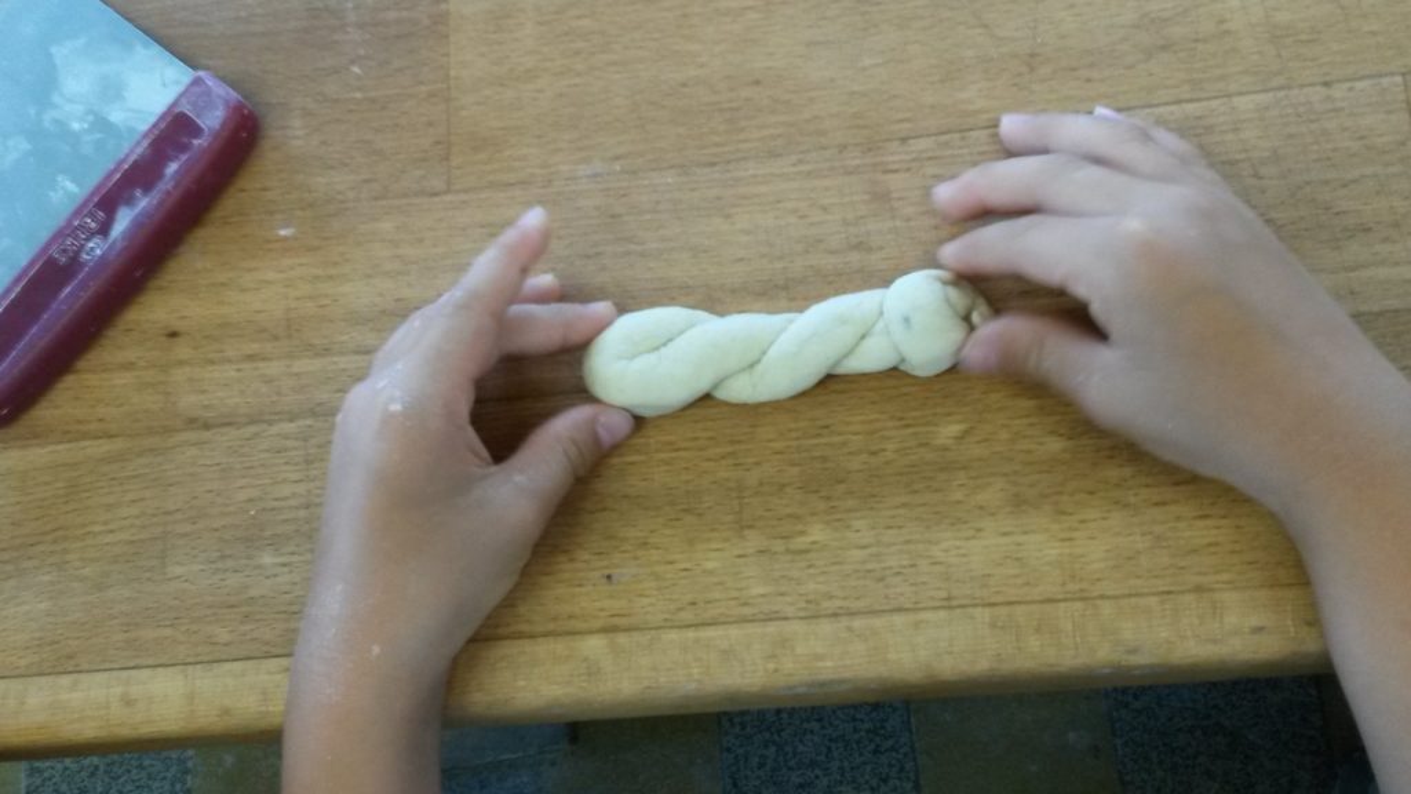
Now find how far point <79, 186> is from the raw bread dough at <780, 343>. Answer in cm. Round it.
23 cm
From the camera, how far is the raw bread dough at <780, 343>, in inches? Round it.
17 in
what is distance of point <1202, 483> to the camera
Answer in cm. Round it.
43 cm
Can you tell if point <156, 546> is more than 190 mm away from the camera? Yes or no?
Yes
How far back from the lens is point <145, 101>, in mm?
482 mm
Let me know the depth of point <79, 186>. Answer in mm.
473 mm
